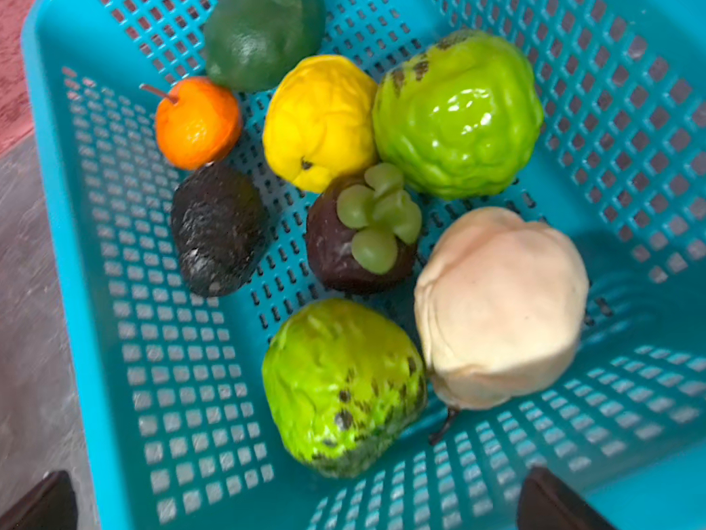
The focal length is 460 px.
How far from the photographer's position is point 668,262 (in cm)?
21.2

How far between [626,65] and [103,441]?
24.2 centimetres

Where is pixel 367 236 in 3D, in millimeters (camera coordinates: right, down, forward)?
(6, -13, 220)

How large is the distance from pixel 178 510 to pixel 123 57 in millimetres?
274

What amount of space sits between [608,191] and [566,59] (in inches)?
2.31

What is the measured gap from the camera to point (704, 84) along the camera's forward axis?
16.2 centimetres

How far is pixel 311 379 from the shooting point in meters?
0.195

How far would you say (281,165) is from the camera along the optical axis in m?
0.241

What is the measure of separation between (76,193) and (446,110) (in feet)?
0.607

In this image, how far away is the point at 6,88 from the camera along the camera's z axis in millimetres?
367

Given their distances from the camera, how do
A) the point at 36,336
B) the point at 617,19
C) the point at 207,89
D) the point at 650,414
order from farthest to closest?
1. the point at 36,336
2. the point at 207,89
3. the point at 617,19
4. the point at 650,414

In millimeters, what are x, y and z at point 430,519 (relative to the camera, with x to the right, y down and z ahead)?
(24, 79, 163)

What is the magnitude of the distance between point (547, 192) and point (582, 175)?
2.1cm

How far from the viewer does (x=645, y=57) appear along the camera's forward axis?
0.577 feet

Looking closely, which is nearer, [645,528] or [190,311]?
[645,528]

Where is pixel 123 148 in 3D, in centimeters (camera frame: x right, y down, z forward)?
(-14.6, -6.9, 27.0)

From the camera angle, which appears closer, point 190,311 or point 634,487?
point 634,487

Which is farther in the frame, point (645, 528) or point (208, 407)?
point (208, 407)

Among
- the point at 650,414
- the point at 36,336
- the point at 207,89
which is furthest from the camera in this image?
the point at 36,336

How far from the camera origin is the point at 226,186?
249 mm

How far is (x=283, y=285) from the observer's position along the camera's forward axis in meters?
0.283

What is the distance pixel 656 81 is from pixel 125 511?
0.241 metres

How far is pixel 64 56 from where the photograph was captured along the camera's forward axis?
264 mm
